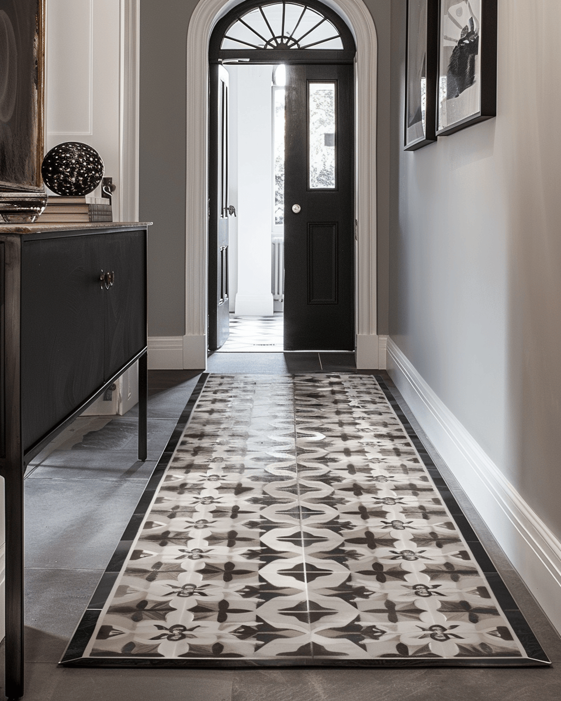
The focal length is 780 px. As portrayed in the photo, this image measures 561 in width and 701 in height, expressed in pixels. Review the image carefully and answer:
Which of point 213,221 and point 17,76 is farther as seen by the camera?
point 213,221

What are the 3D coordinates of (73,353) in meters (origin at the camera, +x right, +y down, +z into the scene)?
(-0.55, 0.01, 2.08)

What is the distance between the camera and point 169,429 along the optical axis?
3.81 meters

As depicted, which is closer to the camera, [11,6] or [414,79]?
[11,6]

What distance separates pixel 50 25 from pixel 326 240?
2.80m

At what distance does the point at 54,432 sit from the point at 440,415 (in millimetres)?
2006

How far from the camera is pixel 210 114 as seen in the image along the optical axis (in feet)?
19.3

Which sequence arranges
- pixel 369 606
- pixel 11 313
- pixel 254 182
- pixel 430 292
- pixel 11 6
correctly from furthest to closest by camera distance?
pixel 254 182
pixel 430 292
pixel 11 6
pixel 369 606
pixel 11 313

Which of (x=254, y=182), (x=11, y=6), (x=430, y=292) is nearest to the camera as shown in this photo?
(x=11, y=6)

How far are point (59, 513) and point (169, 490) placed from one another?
41 cm

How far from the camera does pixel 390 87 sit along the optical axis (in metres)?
5.46

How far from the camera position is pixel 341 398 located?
4.54 metres

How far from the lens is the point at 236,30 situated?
7.60 metres

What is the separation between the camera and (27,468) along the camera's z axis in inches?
124

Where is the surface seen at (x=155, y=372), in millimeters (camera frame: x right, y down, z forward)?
(-867, 156, 5426)

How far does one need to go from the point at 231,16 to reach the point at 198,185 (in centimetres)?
136

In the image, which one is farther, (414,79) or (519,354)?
(414,79)

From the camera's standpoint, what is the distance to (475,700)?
1.59m

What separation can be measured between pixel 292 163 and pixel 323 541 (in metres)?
4.20

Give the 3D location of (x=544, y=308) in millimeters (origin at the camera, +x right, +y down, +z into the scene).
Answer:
(696, -110, 2068)

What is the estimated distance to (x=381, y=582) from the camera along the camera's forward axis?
6.93 feet

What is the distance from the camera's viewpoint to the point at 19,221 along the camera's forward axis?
2.27 m
